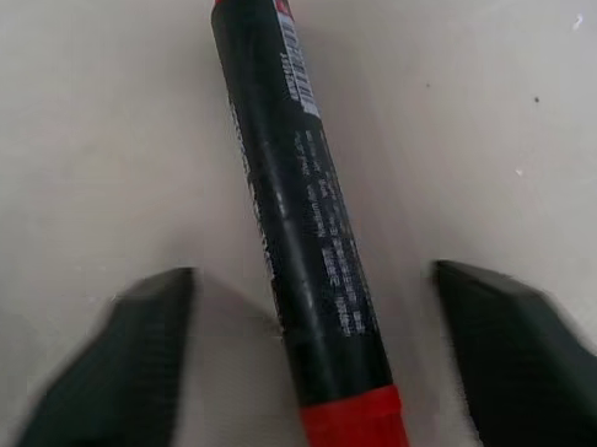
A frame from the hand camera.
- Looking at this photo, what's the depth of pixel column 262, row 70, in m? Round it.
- 0.10 m
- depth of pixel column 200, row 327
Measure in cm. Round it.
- 10 cm
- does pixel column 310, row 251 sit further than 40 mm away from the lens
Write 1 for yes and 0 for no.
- 1
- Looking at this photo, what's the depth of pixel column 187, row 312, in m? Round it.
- 0.09 m
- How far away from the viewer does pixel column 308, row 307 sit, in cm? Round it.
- 9 cm
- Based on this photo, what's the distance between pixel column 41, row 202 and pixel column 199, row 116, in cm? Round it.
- 4 cm
